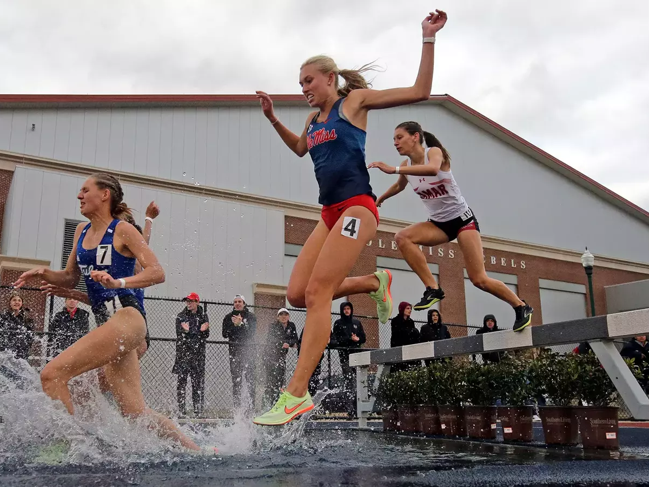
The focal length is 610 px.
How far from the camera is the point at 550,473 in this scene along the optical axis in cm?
296

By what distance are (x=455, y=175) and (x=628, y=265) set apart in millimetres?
10601

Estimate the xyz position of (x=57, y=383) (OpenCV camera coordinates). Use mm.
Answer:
(-1528, 803, 3459)

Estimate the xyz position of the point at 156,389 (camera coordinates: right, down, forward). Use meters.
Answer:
(-3.21, 2.79, 11.59)

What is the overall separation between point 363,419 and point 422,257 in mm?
3418

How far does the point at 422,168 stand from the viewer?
4.63 m

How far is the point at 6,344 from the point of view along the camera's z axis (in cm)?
899

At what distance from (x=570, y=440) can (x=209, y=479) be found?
3438 millimetres

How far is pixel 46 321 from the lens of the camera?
11.9m

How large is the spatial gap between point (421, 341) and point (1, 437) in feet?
26.1

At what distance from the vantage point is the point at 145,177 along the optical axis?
17.9m

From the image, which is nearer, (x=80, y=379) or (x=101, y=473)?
(x=101, y=473)

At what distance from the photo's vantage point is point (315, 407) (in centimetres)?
365

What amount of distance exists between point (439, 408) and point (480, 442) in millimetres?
1205

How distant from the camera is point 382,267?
2258cm

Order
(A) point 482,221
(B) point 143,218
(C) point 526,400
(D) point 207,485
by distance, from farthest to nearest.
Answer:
(A) point 482,221 → (B) point 143,218 → (C) point 526,400 → (D) point 207,485

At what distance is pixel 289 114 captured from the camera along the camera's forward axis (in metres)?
22.7

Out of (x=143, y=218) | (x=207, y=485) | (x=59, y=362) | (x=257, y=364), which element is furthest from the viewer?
(x=143, y=218)

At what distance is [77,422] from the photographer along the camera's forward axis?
351cm

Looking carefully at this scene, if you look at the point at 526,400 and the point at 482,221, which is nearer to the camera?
the point at 526,400

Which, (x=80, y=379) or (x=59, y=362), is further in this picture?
(x=80, y=379)

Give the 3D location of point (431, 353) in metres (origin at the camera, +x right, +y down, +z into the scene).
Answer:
(1.09, 1.12, 6.32)

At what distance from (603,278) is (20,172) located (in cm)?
2463
